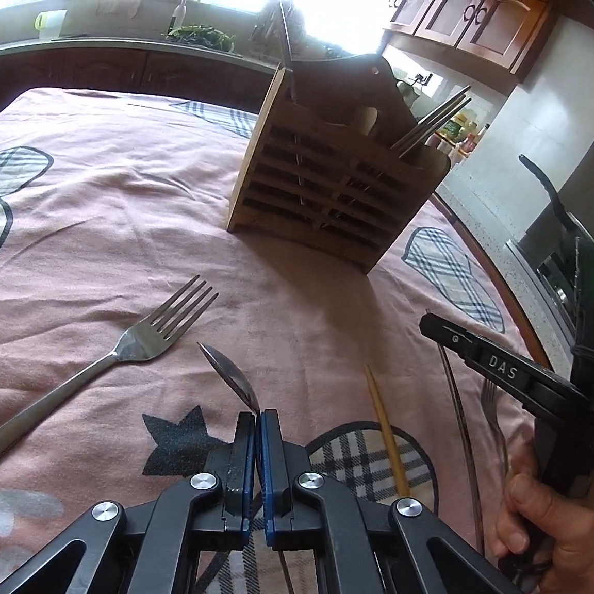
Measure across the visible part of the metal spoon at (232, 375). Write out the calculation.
Real span ≈ 4.3 cm
Endpoints: (204, 344), (258, 404)
Span in the image = √((258 - 204)² + (404 - 344)²) = 81 px
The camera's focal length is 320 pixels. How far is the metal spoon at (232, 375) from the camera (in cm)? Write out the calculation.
Depth = focal length × real span / span in the image = 320 × 4.3 / 81 = 17.0 cm
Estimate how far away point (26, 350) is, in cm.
13.3
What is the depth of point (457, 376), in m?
0.24
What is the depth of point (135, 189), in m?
0.24
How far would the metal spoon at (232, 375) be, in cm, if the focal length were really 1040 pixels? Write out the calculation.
Depth = focal length × real span / span in the image = 1040 × 4.3 / 81 = 55.2 cm
